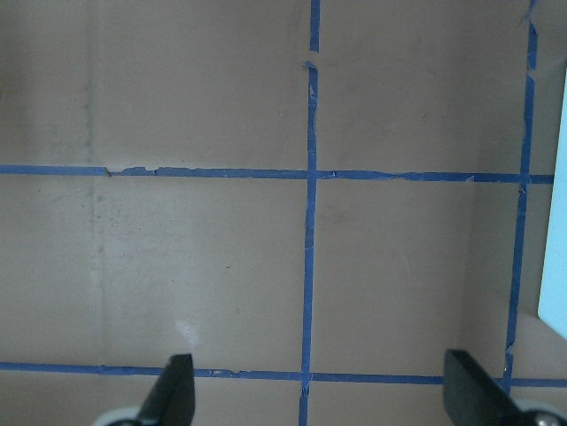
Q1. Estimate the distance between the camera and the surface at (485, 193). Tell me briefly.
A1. That's 460 mm.

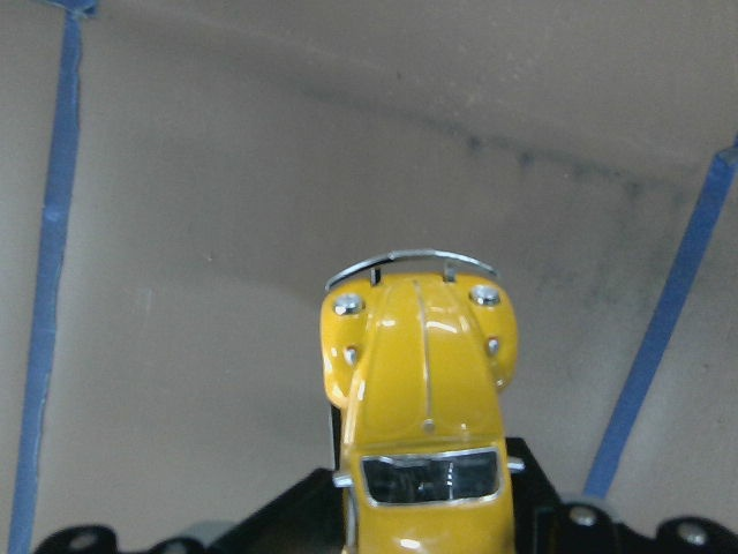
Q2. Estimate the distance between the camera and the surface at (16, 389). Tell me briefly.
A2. That's 217 mm.

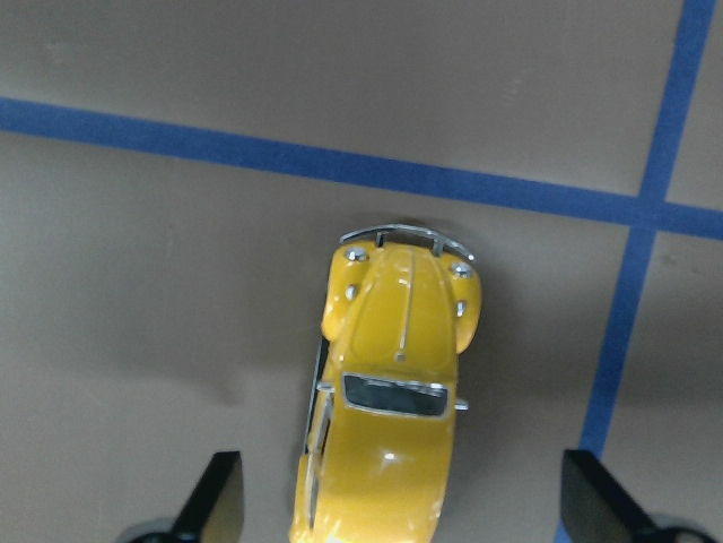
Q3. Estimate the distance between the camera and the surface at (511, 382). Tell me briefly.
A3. That's 191 mm.

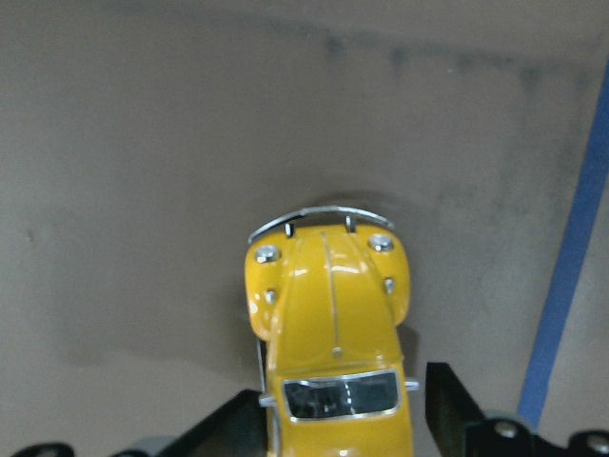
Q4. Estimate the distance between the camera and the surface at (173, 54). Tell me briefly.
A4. That's 125 mm.

